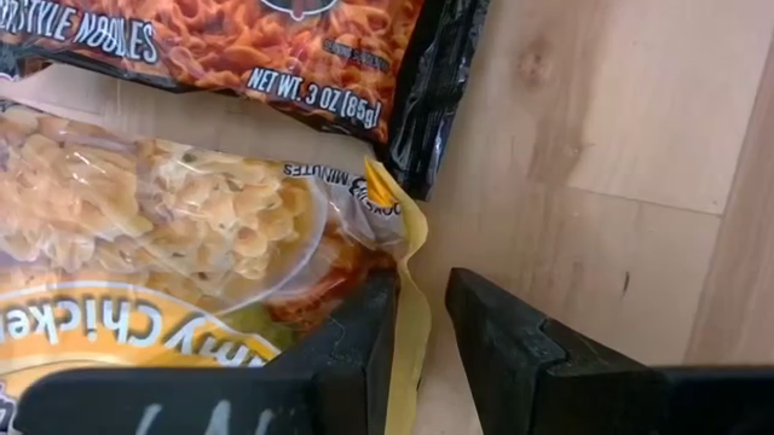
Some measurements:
Test item: indicate whether the dark brown Maruchan packet at (356,64) is located left or right of the gripper. left
For the tool to point directly at the dark brown Maruchan packet at (356,64), does it move up or down in the camera picture? up
What distance is the dark brown Maruchan packet at (356,64) from the camera at, in mm? Just the number. 83
